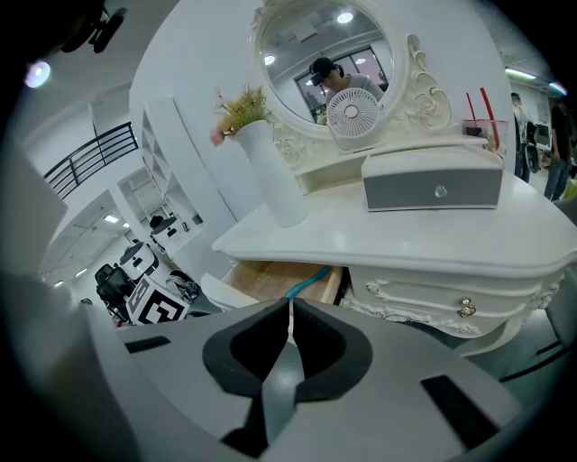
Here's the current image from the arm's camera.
Operator: the depth at the spot at 301,254? Use a full sentence.
Robot: The distance from the camera to the spot at 301,254 is 9.3 inches.
Operator: The spot at 269,213 is it farther from camera than the spot at 344,153?
Robot: Yes
Operator: Tell me: the spot at 206,221 or the spot at 399,189, which is nearer the camera? Use a full sentence.
Robot: The nearer to the camera, of the spot at 206,221 and the spot at 399,189, is the spot at 399,189.
Operator: What distance is the spot at 247,190 from the camera at? Tell me briefly.
Robot: The depth of the spot at 247,190 is 34.4 inches.
Operator: Camera-to-spot at 198,244 range? Use a full sentence.
Robot: In camera coordinates, the spot at 198,244 has a depth of 37.2 inches.
